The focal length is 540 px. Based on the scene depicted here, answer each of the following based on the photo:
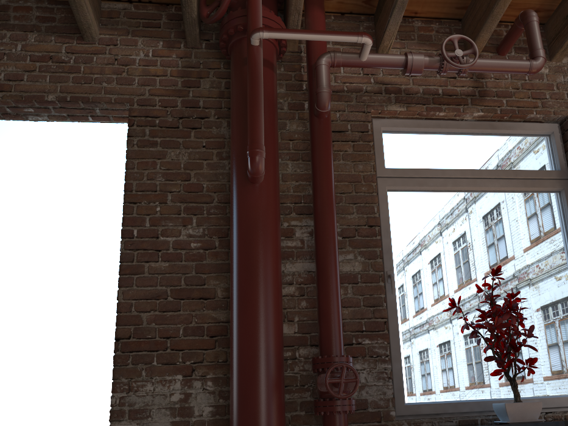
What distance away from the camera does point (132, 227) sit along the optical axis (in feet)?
9.63

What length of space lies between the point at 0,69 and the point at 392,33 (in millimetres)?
2263

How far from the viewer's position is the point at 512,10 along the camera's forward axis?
350 cm

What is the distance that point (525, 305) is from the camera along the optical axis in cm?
301

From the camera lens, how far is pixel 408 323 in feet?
9.62

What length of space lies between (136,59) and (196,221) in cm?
107

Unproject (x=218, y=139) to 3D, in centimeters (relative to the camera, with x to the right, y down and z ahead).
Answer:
(-38, -42, 316)

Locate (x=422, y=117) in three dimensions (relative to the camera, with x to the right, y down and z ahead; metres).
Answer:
(0.87, -0.60, 3.39)

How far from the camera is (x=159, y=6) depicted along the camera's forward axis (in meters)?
3.44

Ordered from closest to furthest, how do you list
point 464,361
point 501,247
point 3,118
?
point 464,361 → point 501,247 → point 3,118

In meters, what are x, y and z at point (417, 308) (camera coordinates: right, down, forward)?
(0.76, 0.54, 2.96)

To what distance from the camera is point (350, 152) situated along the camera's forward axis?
319 centimetres

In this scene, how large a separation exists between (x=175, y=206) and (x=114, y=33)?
1158 millimetres

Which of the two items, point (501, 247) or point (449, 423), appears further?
point (501, 247)

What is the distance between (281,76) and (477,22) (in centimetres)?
125

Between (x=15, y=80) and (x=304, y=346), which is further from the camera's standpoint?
(x=15, y=80)

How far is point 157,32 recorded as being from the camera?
3379mm

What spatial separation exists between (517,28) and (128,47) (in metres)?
2.34

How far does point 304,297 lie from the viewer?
286 cm

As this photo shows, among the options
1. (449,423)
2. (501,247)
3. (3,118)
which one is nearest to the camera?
(449,423)

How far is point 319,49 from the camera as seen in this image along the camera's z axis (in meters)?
3.12

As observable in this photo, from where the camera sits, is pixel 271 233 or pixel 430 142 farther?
pixel 430 142

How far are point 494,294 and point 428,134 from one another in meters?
1.07
